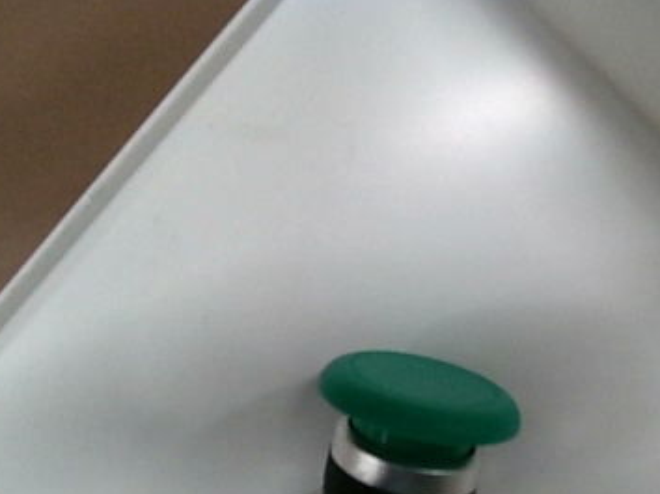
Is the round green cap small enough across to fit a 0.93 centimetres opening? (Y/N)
N

